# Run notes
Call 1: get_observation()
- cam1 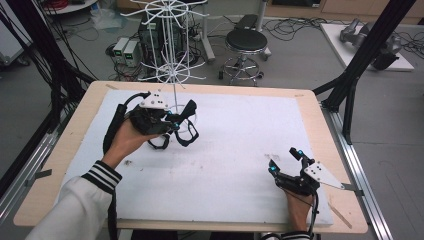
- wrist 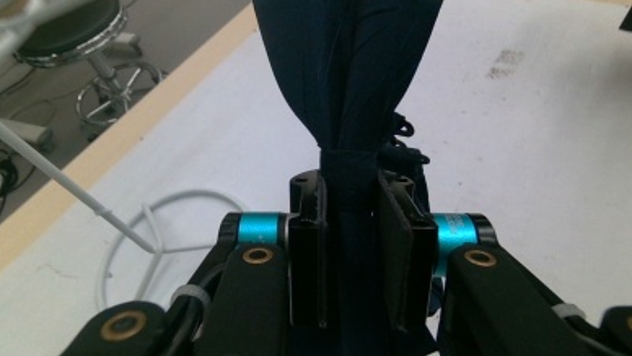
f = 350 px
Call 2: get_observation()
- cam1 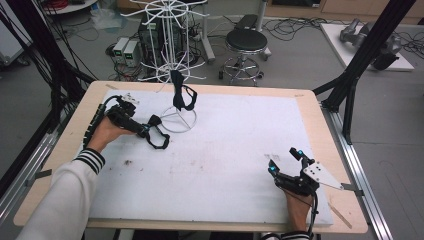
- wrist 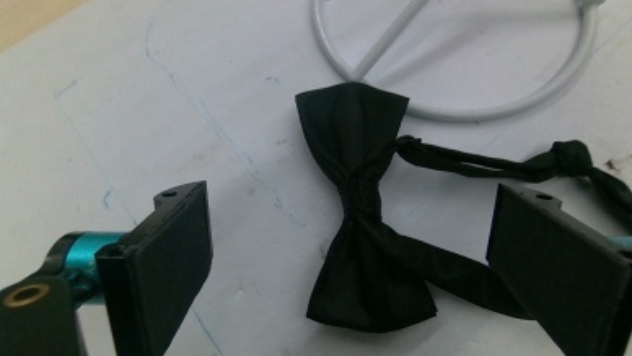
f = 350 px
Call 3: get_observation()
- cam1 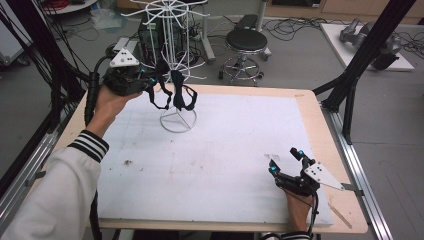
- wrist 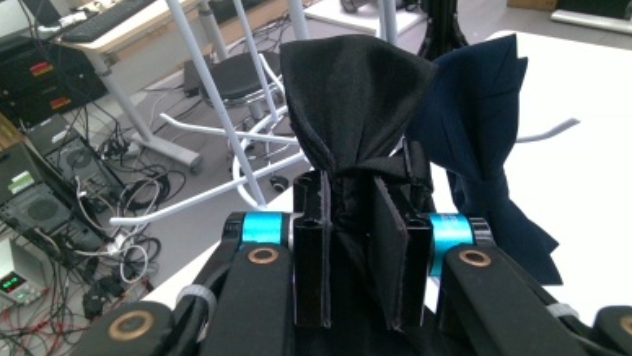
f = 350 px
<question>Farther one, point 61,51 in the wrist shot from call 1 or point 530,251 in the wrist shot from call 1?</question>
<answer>point 61,51 in the wrist shot from call 1</answer>
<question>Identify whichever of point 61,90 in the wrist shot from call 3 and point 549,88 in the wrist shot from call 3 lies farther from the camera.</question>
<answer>point 61,90 in the wrist shot from call 3</answer>
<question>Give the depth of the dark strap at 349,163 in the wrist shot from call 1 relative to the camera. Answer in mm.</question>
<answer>88 millimetres</answer>
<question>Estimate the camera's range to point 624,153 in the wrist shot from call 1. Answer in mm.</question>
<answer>290 millimetres</answer>
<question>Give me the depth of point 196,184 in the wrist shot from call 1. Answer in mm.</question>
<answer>330 millimetres</answer>
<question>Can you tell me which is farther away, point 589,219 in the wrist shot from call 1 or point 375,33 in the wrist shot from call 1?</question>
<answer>point 589,219 in the wrist shot from call 1</answer>
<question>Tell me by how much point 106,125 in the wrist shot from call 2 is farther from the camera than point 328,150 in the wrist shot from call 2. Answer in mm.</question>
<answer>27 millimetres</answer>
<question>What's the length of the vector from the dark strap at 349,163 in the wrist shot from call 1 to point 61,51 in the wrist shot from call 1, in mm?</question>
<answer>1157 millimetres</answer>
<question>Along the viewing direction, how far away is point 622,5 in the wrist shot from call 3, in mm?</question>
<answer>1640 millimetres</answer>
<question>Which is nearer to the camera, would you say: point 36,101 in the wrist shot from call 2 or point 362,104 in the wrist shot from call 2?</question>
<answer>point 362,104 in the wrist shot from call 2</answer>
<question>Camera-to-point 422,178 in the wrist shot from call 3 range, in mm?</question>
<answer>93 millimetres</answer>
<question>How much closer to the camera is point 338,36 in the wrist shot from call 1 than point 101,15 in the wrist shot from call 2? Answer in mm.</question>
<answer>115 millimetres</answer>
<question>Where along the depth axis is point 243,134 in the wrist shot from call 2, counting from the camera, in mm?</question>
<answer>164 millimetres</answer>
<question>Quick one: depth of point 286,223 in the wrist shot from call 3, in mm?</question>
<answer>86 millimetres</answer>
